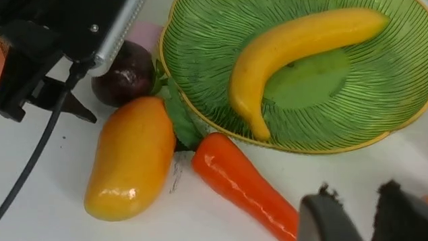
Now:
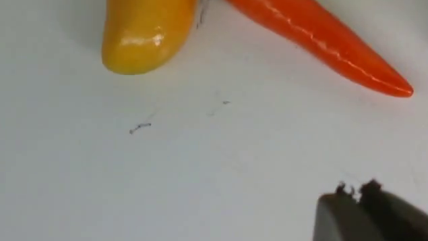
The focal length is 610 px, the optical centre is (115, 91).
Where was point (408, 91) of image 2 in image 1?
out of view
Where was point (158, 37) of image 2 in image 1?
[133, 191]
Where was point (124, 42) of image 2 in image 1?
[104, 191]
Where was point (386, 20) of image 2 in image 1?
hidden
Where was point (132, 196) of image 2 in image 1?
out of view
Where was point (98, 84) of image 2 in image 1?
[76, 228]
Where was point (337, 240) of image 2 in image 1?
on the gripper
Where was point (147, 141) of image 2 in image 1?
out of view
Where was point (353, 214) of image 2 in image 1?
on the gripper
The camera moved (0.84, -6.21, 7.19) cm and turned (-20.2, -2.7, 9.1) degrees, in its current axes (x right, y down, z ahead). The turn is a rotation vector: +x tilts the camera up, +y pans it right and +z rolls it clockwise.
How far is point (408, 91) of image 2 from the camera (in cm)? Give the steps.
Same point in image 1: out of view, so can't triangulate
Depth by eye: about 39.1 cm
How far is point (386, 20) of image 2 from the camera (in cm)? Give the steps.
Same point in image 1: hidden, so can't triangulate
Depth by eye: about 42.1 cm
